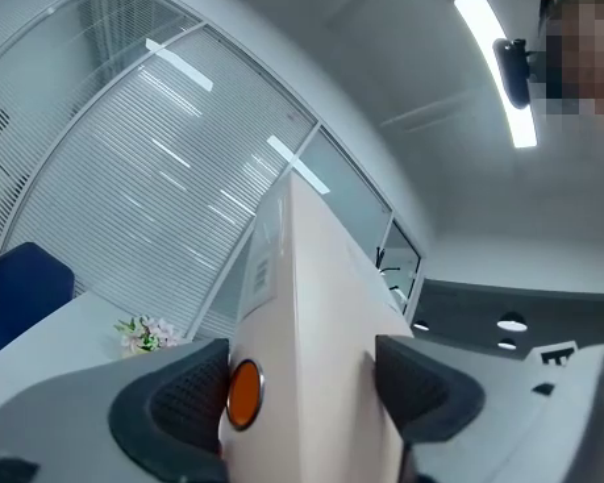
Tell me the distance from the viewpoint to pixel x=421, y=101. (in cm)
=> 167.2 centimetres
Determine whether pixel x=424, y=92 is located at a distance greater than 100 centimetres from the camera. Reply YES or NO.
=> YES
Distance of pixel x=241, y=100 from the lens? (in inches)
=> 39.3 inches
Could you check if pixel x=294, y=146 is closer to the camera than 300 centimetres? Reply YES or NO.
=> YES
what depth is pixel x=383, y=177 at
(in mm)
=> 1711 millimetres
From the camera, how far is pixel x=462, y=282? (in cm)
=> 179.8 centimetres
